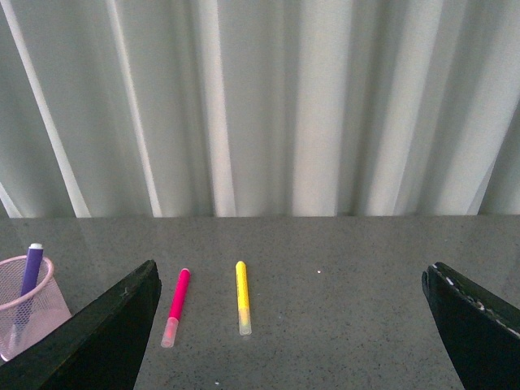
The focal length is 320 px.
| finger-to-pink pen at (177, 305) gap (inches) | 15 |
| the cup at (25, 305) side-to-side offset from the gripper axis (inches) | left by 10 |
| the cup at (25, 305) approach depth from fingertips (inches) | 6 |
